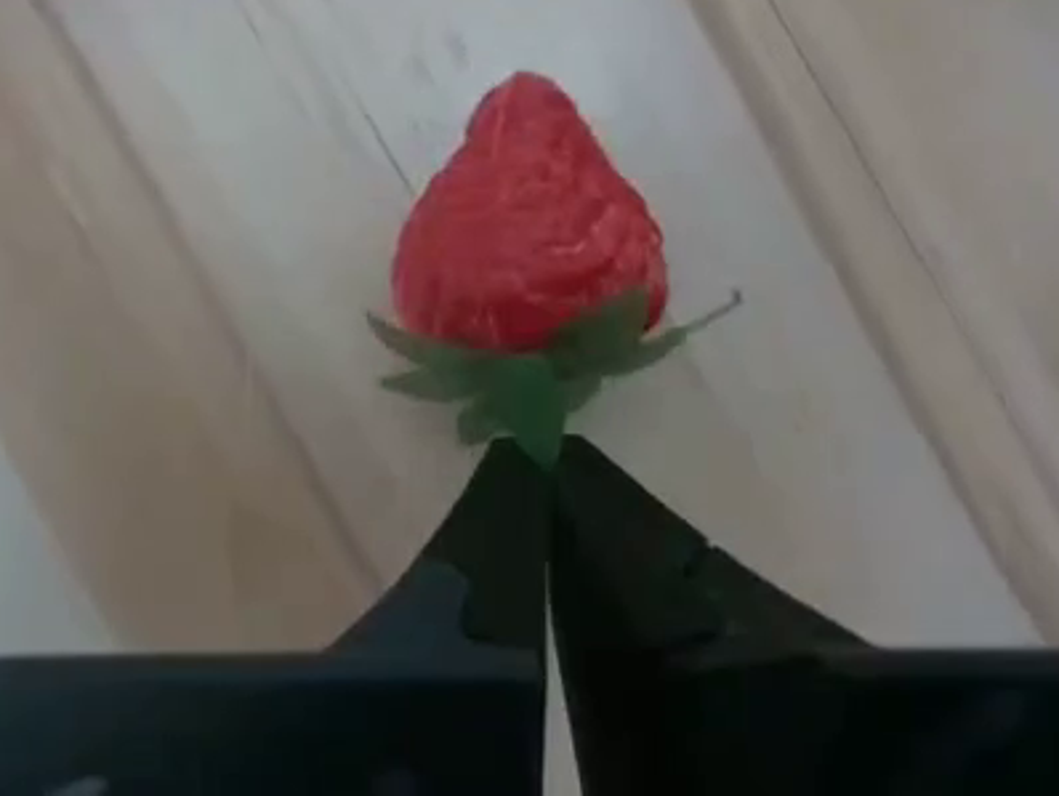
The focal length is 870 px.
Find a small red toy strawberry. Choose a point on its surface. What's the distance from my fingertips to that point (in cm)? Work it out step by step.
Where the fingertips would meet: pixel (540, 469), depth ≈ 10.9 cm
Small red toy strawberry: pixel (533, 246), depth ≈ 9.3 cm
Forward = object depth - fingertip depth = 9.3 - 10.9 = -1.6 cm
Right of the fingertips ≈ -0.2 cm
Down from the fingertips ≈ -2.7 cm
Total distance = sqrt(forward^2 + right^2 + down^2) = sqrt((-1.6)^2 + (-0.2)^2 + (-2.7)^2) = 3.1 cm
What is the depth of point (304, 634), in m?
0.115
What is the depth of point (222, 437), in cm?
11.5
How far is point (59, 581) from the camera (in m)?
0.114
